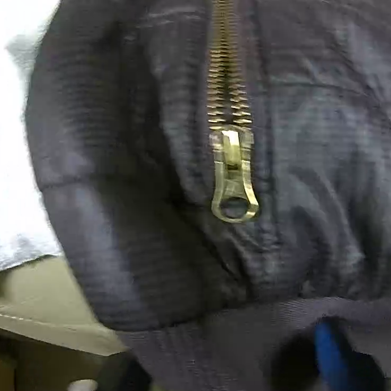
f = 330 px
The dark quilted zip-pocket jacket at [343, 115] is at a depth of 3.4 inches.
Between the spot at pixel [224, 182] and the dark quilted zip-pocket jacket at [343, 115], the distance is 1.6 inches.
The spot at pixel [224, 182] sits 3.5 inches from the camera.
